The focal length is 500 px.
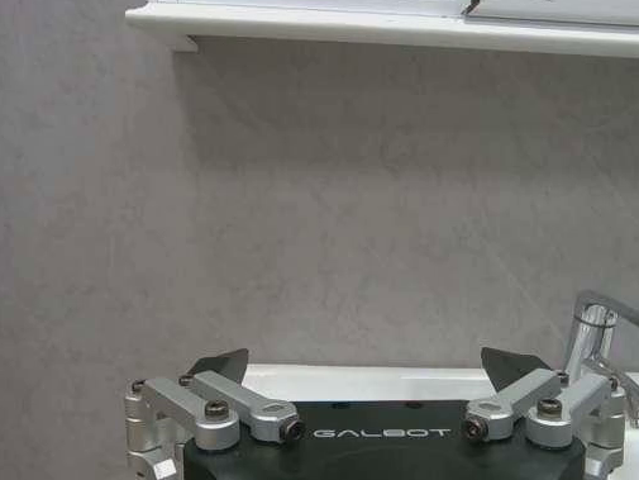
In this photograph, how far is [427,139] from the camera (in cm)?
56.6

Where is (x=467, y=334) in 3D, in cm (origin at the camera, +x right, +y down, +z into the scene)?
(18.5, 11.8, 61.2)

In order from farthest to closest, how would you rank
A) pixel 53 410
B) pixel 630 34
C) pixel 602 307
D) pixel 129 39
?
pixel 53 410 → pixel 129 39 → pixel 602 307 → pixel 630 34

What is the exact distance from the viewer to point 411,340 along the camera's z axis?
61.4 cm

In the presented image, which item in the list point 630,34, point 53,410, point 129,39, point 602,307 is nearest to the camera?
point 630,34

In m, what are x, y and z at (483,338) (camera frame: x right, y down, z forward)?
(0.206, 0.124, 0.613)

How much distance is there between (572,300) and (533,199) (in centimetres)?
14.1

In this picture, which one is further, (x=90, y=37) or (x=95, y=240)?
(x=95, y=240)

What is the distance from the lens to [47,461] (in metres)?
0.65

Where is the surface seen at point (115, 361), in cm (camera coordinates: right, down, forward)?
(-25.2, 15.1, 62.4)

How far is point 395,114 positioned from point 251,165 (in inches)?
6.84

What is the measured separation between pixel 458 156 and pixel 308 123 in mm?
177

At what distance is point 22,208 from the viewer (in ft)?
1.93

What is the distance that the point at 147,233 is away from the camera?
0.59 m

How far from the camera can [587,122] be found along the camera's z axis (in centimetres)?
56.1

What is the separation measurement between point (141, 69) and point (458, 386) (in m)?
0.52

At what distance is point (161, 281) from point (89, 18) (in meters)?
0.30

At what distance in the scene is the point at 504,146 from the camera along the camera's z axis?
1.860 feet

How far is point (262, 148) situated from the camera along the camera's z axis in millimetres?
570

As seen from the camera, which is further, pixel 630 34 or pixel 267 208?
pixel 267 208

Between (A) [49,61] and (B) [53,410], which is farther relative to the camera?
(B) [53,410]

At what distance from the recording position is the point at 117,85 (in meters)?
0.56

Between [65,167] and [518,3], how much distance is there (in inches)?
19.88
